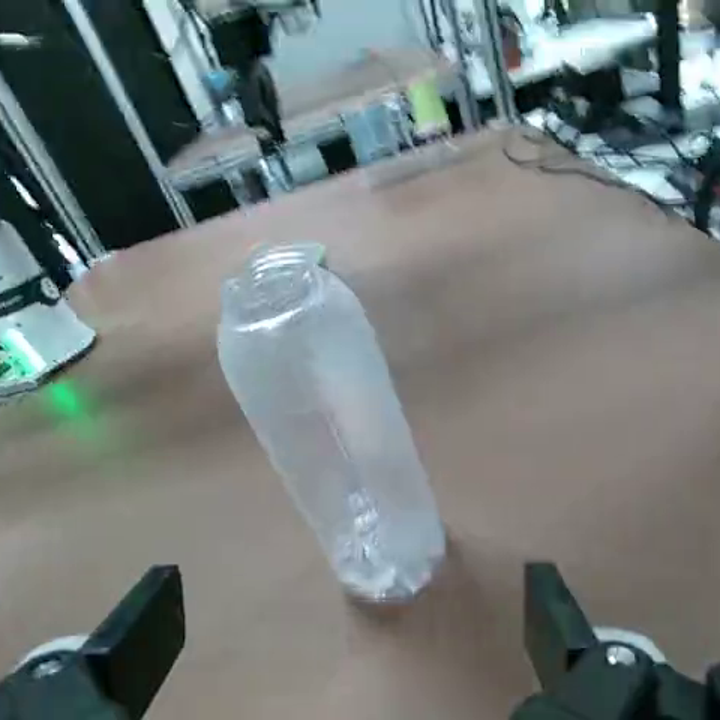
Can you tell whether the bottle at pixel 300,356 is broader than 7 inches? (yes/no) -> No.
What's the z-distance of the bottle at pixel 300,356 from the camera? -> 0.303 meters.
